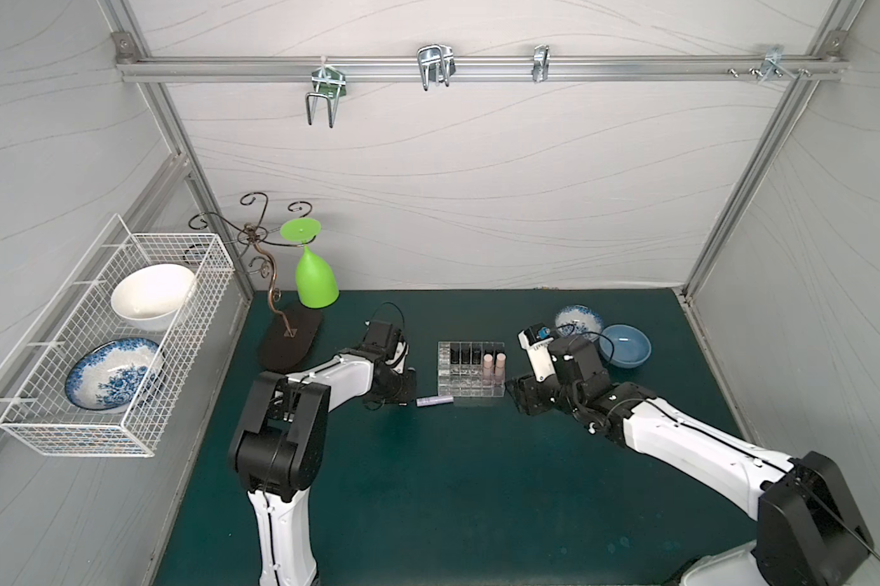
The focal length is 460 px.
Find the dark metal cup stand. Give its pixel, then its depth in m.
(290, 339), 1.114 m
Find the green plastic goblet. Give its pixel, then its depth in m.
(317, 286), 0.938 m
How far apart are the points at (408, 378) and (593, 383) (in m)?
0.39
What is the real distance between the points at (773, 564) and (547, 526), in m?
0.43
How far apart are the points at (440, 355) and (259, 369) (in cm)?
42.4
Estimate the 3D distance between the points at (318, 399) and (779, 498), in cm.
48.7
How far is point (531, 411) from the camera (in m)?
0.78
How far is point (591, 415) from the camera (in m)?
0.64
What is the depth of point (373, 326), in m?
0.85
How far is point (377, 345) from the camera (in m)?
0.84
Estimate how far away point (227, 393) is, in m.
1.04
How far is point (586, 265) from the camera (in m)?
1.21
